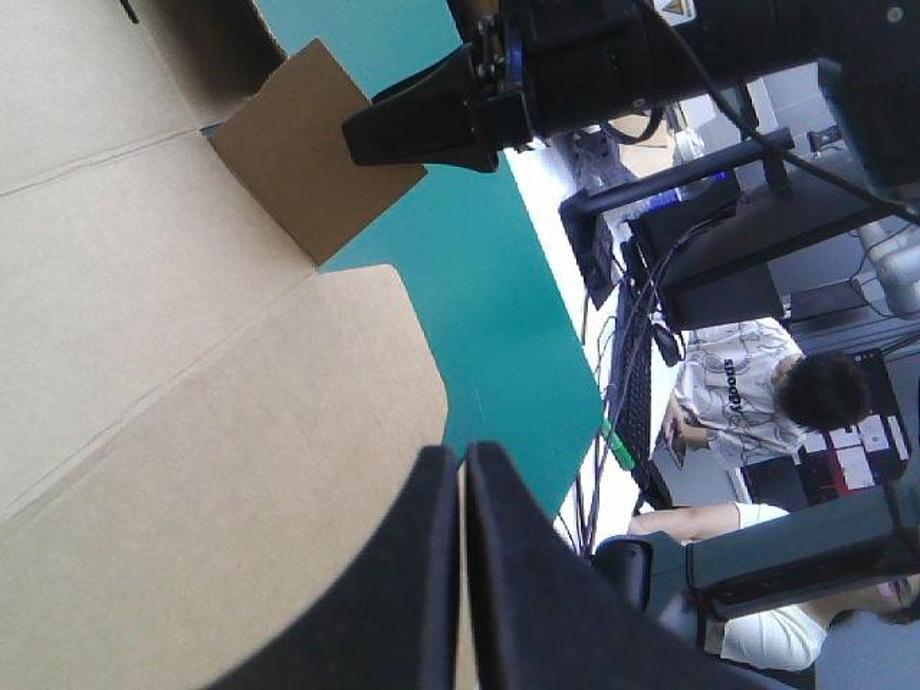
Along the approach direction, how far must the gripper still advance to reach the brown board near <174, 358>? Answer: 8 in or so.
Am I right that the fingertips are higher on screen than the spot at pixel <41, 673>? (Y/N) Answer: Y.
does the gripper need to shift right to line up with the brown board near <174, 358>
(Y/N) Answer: N.
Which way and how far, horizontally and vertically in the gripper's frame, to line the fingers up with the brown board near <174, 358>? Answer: Move 5 in to the left and 3 in down.
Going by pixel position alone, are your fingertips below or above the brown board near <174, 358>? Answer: In the picture, the fingertips are below the brown board near <174, 358>.
